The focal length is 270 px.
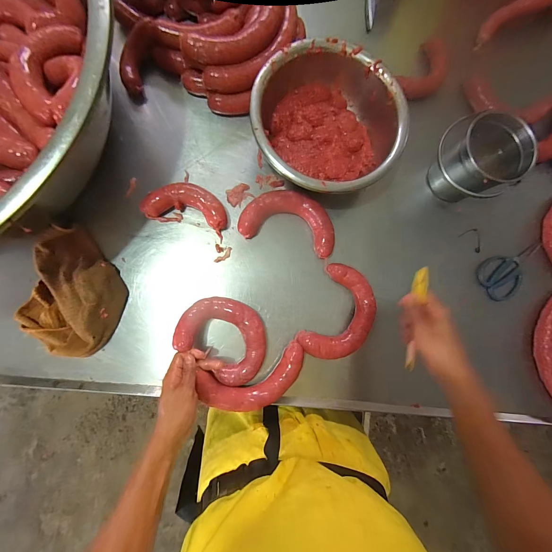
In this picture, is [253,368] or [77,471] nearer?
[253,368]

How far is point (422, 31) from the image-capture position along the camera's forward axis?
0.773 metres

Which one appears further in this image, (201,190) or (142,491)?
(201,190)

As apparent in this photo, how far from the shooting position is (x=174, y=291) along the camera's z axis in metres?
0.551

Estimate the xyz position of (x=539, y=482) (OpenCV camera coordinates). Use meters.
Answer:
(0.292, 0.229, 0.300)

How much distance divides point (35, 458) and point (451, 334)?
1.642 meters

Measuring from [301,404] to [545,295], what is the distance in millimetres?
596

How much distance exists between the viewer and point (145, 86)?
1.877 ft

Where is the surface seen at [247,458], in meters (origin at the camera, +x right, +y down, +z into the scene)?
(-0.045, 0.284, 0.421)

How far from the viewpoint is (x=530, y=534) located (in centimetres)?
28.9

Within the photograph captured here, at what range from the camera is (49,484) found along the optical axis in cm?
112.7

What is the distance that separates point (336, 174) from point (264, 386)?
1.450ft

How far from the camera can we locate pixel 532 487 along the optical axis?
301 millimetres

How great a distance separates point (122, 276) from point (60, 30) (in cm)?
40.4

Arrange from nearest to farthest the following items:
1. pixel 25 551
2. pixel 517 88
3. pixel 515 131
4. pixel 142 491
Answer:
pixel 142 491 < pixel 515 131 < pixel 517 88 < pixel 25 551

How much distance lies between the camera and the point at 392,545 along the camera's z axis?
0.237 meters

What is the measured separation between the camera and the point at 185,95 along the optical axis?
58.1cm

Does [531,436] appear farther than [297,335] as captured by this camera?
Yes

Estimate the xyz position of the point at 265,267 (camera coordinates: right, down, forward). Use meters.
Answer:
(-0.021, -0.018, 0.559)

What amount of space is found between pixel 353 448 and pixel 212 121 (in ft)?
2.266

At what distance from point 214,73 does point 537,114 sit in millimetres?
742

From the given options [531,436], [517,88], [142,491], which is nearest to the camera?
[142,491]

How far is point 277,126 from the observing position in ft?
1.839
